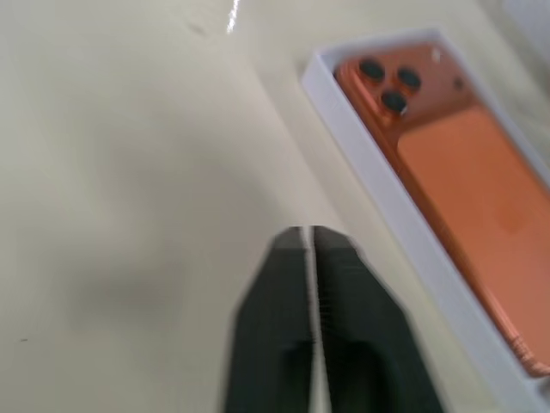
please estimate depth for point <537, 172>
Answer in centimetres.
Around 17.5 centimetres

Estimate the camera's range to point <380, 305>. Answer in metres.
Around 0.066 metres

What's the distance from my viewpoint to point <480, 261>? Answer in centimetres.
Around 13.6 centimetres

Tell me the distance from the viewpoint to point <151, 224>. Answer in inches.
Around 4.7 inches

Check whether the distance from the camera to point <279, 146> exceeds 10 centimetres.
Yes

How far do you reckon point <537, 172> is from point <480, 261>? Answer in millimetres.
Around 78 millimetres

